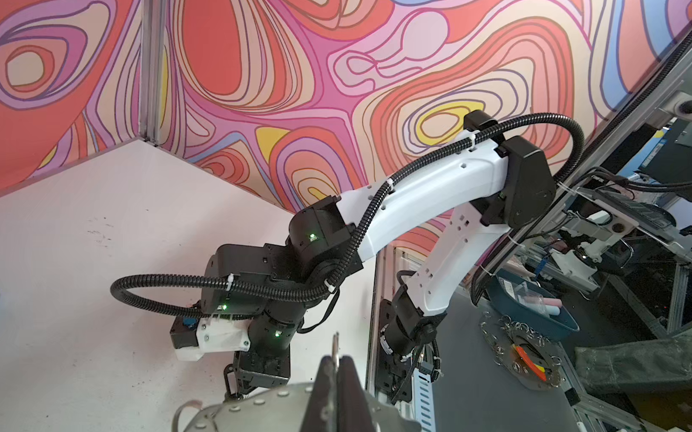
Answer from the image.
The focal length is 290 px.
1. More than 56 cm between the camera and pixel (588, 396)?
yep
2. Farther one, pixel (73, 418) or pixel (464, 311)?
pixel (464, 311)
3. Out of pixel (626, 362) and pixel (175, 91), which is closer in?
pixel (175, 91)
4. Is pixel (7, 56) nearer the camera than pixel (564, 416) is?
yep
